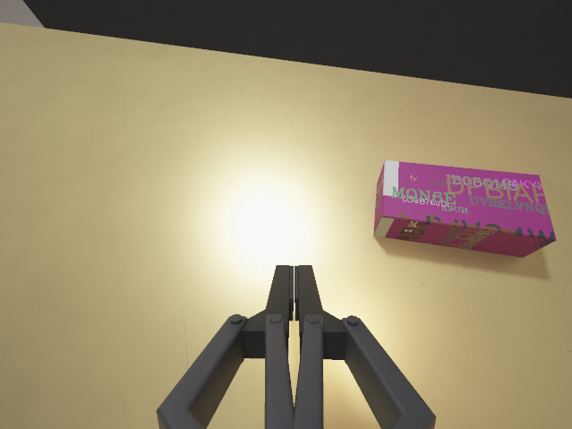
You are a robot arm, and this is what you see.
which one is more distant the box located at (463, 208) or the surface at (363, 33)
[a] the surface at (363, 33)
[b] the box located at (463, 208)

a

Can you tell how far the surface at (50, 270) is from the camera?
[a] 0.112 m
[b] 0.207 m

b

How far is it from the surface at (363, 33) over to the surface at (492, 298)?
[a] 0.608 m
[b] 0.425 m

a

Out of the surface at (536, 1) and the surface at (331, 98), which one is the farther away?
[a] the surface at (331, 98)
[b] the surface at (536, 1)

b

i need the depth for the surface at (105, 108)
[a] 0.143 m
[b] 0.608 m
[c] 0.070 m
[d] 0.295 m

d

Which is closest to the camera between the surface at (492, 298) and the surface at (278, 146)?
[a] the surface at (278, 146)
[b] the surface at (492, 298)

b

